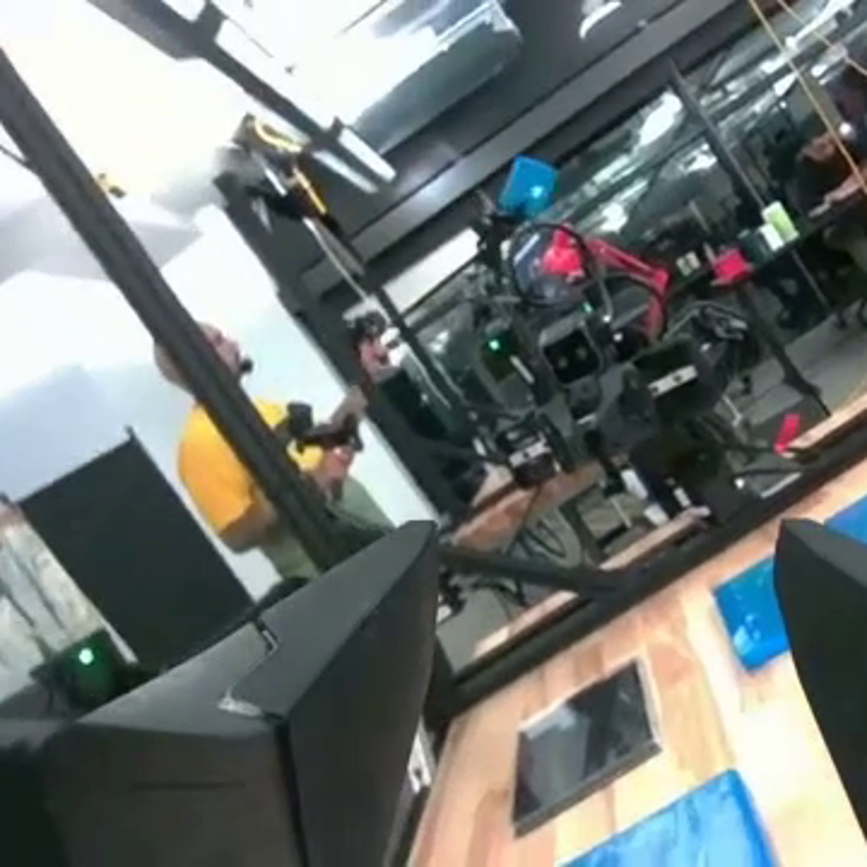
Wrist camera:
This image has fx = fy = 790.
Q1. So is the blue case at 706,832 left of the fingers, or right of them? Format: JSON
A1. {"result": "right"}

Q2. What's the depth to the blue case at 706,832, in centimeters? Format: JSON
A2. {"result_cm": 41.9}

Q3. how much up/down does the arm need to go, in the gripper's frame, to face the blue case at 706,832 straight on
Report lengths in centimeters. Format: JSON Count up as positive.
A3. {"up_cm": -29.5}

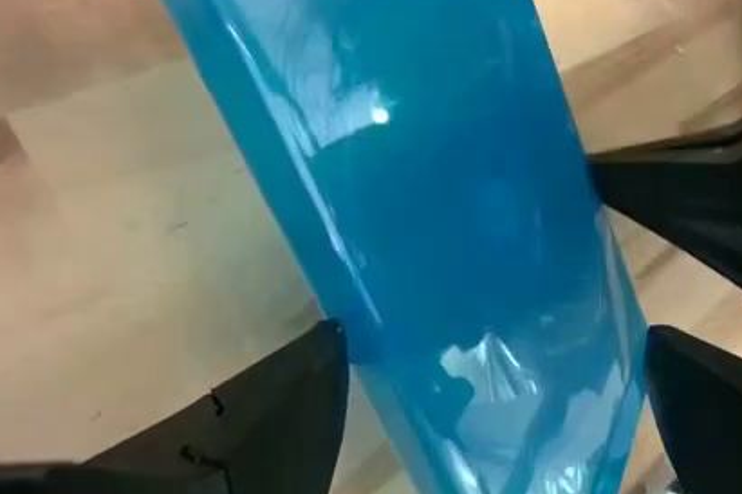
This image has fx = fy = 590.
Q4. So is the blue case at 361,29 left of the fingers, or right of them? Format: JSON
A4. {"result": "left"}

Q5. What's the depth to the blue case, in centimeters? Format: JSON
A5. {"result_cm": 12.1}

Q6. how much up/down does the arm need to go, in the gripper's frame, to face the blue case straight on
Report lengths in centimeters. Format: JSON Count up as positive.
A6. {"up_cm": 5.7}

